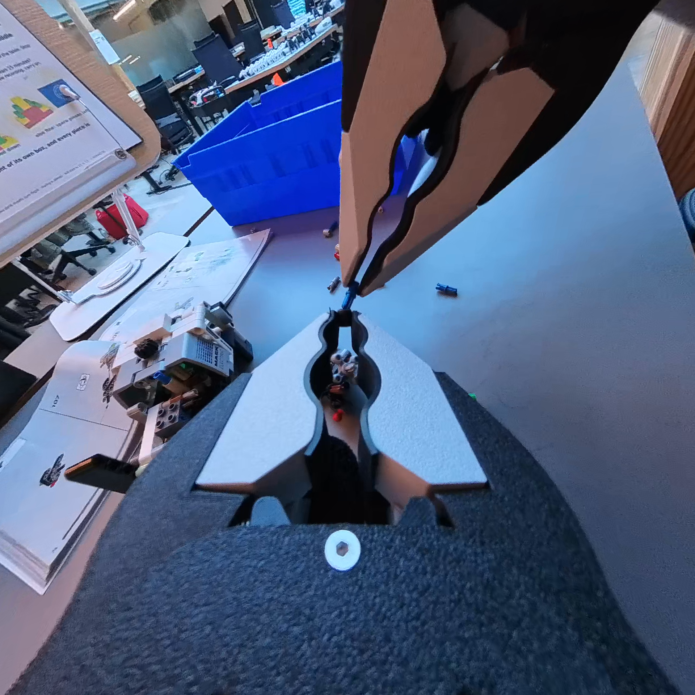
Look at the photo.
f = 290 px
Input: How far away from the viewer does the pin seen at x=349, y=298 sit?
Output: About 0.145m.
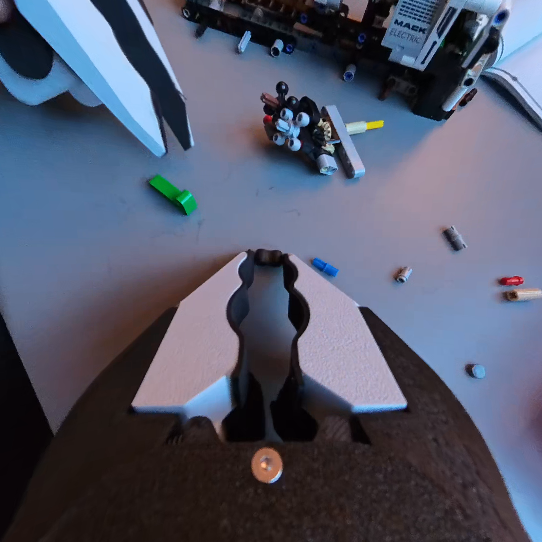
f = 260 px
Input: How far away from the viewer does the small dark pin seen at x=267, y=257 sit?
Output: About 0.149m.
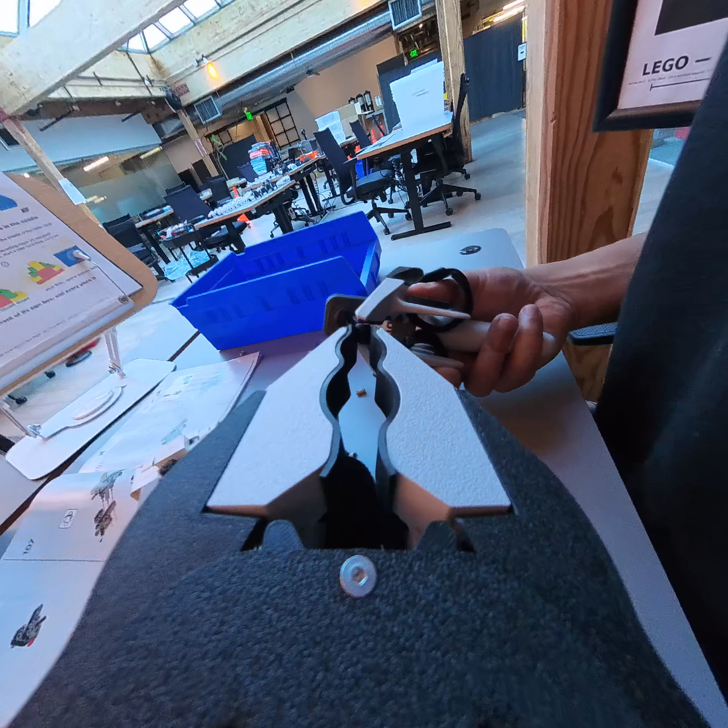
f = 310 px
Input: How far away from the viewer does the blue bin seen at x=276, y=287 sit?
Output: About 0.415m.
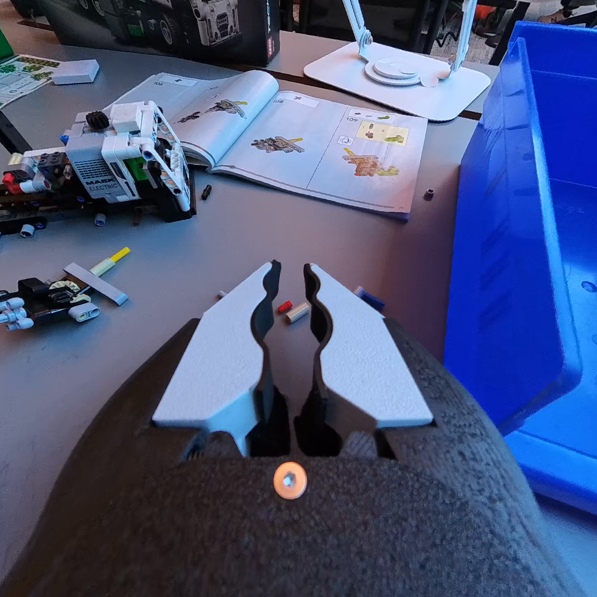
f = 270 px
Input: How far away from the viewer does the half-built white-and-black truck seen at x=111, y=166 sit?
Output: About 0.183m.
